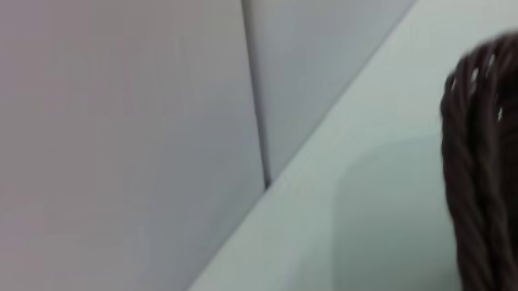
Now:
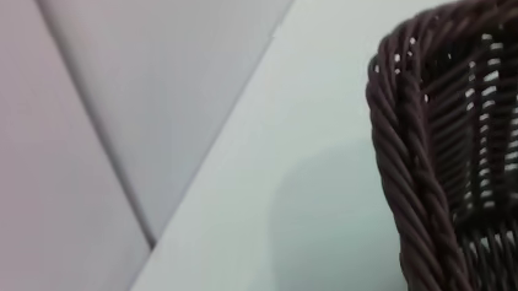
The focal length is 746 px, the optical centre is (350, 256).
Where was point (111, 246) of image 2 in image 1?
[235, 176]
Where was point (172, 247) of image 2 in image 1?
[284, 190]
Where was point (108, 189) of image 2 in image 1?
[245, 120]
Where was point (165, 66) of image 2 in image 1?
[316, 12]
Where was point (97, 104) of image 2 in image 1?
[256, 35]
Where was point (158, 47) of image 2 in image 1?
out of view
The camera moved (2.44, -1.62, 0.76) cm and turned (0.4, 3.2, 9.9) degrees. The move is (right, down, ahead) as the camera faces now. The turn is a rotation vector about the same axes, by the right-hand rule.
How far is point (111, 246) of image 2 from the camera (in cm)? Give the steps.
In image 1: (235, 176)
Lens distortion: small
Without the rotation = (235, 176) rotated by (-0.4, -3.2, -9.9) degrees = (180, 205)
Parallax in x = 180 - 111 = 69 px
Pixels from centre = 180 - 350 = -170 px
Depth = (focal length * move right - pixels from centre * move ahead) / parallax = (746 * 2.44 - (-170) * 0.76) / 69 = (1820.24 - (-129.2)) / 69 = 1949.44 / 69 = 28.3 cm
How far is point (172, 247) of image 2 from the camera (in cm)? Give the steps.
In image 1: (284, 190)
Lens distortion: small
Without the rotation = (284, 190) rotated by (-0.4, -3.2, -9.9) degrees = (232, 211)
Parallax in x = 232 - 172 = 60 px
Pixels from centre = 232 - 350 = -118 px
Depth = (focal length * move right - pixels from centre * move ahead) / parallax = (746 * 2.44 - (-118) * 0.76) / 60 = (1820.24 - (-89.68)) / 60 = 1909.92 / 60 = 31.8 cm
